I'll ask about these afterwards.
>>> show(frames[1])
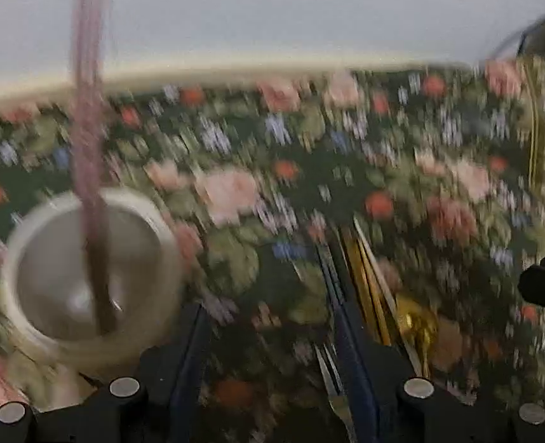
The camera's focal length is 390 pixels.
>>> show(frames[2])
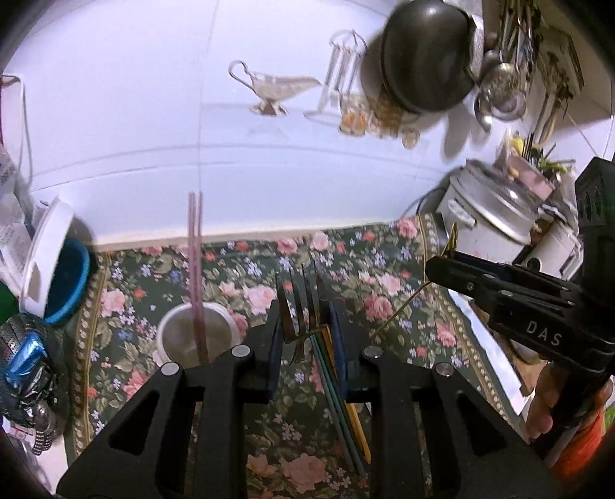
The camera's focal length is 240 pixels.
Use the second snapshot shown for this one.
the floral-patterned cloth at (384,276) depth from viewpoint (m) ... 0.476
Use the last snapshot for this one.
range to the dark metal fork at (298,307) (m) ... 0.113
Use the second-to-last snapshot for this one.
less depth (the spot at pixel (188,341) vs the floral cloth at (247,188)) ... spot at pixel (188,341)
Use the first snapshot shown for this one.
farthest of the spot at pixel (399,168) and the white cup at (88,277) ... spot at pixel (399,168)
